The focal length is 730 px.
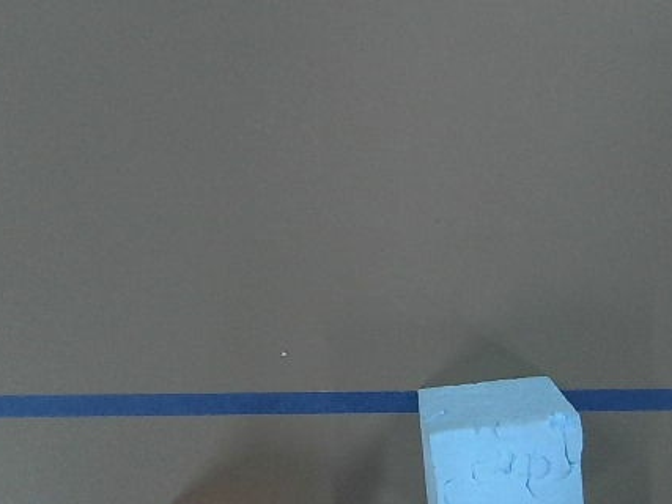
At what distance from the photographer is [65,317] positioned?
33.1 cm

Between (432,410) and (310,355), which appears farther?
(310,355)

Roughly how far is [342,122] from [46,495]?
0.214 meters

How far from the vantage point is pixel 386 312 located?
32.5cm

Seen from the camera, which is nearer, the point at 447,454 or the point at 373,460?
the point at 447,454

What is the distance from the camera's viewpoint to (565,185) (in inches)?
12.43

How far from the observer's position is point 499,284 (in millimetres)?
321

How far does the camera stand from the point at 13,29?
321 millimetres

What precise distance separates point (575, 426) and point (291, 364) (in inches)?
4.95

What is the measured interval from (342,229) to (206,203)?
0.197ft

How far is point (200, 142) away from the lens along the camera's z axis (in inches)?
12.65

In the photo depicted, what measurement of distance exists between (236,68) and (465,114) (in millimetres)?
101

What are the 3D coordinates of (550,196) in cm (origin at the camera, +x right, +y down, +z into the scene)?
(9.4, -2.5, 31.6)

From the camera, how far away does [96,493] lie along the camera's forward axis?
0.338 metres

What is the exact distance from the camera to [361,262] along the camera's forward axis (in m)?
0.323

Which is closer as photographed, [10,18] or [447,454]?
[447,454]

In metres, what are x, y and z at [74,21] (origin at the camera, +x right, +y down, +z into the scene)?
(-0.112, -0.099, 0.319)

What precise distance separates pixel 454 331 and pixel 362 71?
12.1 cm

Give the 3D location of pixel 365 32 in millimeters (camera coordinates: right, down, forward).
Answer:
(13, -95, 314)

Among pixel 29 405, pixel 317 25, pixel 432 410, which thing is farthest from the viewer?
pixel 29 405

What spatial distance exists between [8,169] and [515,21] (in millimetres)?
229

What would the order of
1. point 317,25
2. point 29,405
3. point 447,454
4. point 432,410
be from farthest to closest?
point 29,405
point 317,25
point 432,410
point 447,454

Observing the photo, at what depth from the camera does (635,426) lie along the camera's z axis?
32.4cm
